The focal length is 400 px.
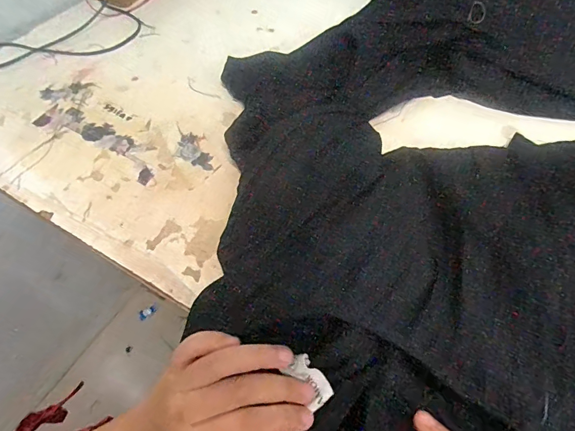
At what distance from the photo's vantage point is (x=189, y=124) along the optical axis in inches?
18.75

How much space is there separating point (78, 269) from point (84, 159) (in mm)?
532

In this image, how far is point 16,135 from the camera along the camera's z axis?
47.1cm

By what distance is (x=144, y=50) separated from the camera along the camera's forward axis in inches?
21.59

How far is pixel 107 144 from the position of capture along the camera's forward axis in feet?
1.521

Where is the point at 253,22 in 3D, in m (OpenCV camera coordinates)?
(-0.052, -0.294, 0.582)

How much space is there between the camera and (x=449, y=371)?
11.65 inches

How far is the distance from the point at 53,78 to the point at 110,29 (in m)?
0.128

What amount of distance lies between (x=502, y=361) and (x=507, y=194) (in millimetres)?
141

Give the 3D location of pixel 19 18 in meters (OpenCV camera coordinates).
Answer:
(-0.413, -0.305, 0.593)

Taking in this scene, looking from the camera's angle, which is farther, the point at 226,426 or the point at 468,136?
the point at 468,136

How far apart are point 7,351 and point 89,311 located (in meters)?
0.181

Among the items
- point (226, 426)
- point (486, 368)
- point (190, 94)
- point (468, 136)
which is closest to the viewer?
point (226, 426)

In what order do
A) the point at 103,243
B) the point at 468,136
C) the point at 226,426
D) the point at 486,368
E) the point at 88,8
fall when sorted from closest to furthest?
the point at 226,426 < the point at 486,368 < the point at 103,243 < the point at 468,136 < the point at 88,8

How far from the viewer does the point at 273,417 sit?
0.237m

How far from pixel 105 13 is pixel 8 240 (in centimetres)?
44.1

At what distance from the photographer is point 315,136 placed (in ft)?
1.350

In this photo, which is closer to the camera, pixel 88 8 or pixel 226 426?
pixel 226 426

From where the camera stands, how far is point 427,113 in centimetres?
47.8

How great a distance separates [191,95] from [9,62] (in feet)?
0.860

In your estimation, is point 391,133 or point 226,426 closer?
point 226,426

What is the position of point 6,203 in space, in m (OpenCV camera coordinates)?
(-0.478, -0.022, 0.677)

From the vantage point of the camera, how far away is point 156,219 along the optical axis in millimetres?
406
